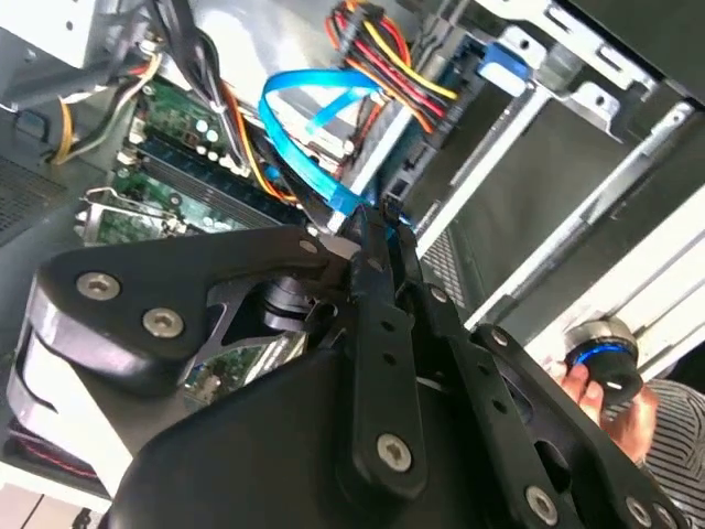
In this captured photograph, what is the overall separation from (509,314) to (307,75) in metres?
0.142

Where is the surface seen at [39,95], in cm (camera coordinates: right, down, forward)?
(-14.1, -7.6, 19.5)

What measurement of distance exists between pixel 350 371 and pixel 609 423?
0.458m

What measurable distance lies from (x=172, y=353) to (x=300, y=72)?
0.546 feet

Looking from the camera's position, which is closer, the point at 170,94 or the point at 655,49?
the point at 655,49

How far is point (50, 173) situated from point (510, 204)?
1.071 ft

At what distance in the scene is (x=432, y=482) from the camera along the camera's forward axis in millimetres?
70

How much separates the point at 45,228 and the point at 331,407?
305mm

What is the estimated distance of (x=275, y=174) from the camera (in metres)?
0.292

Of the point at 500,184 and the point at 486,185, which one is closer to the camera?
the point at 500,184

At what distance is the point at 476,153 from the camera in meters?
0.178

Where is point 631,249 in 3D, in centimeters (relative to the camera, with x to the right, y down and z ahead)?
(11.2, -0.5, 17.3)

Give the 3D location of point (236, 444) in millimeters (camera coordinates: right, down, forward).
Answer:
(-16, 25, 61)

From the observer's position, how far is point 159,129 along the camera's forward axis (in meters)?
0.320

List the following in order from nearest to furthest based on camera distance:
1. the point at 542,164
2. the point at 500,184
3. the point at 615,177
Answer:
the point at 615,177, the point at 542,164, the point at 500,184

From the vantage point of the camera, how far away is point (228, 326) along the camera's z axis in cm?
9.8

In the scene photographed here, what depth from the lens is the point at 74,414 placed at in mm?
66

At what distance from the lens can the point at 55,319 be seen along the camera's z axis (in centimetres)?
6.3

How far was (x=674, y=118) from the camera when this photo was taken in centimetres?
15.2

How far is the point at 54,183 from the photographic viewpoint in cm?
31.4

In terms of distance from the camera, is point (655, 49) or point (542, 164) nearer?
point (655, 49)

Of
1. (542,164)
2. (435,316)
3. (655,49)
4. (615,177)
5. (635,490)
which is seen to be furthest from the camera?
(542,164)

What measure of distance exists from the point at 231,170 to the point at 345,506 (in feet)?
0.933
